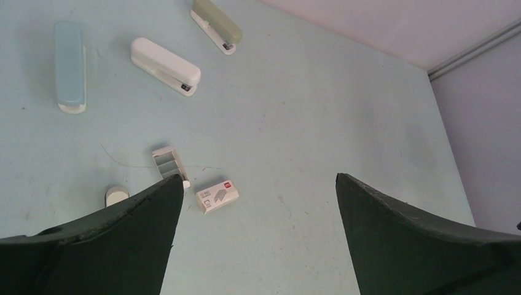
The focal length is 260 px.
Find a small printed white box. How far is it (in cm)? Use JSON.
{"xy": [219, 195], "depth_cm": 37.3}
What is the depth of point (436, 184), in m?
0.675
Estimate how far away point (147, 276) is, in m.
0.103
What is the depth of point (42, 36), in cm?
35.3
